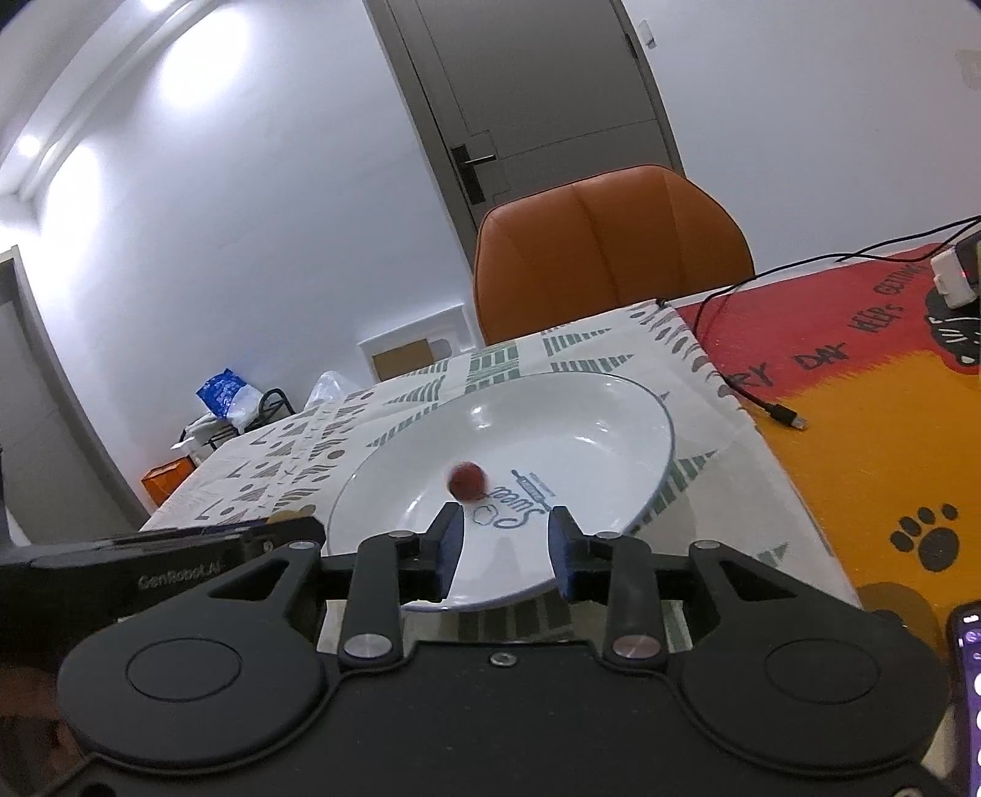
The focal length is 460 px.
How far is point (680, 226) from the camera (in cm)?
70.0
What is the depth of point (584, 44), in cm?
126.3
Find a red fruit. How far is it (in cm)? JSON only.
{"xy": [468, 480], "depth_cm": 28.3}
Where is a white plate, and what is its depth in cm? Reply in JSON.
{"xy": [587, 444], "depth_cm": 28.7}
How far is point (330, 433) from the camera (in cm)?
48.0
